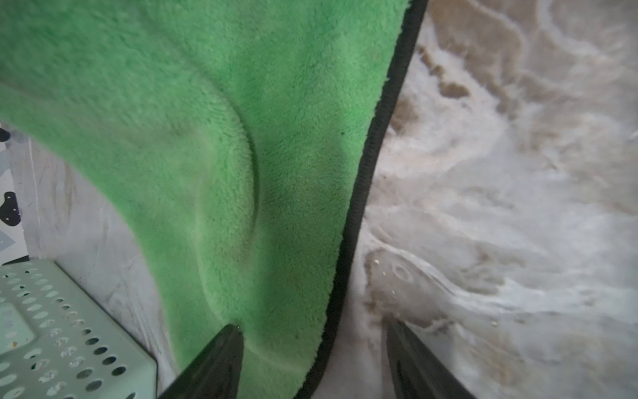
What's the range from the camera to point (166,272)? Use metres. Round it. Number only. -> 0.15
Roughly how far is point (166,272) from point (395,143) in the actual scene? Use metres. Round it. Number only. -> 0.16
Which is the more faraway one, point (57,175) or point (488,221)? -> point (57,175)
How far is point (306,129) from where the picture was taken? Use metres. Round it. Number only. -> 0.10
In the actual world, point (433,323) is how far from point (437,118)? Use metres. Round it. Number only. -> 0.07
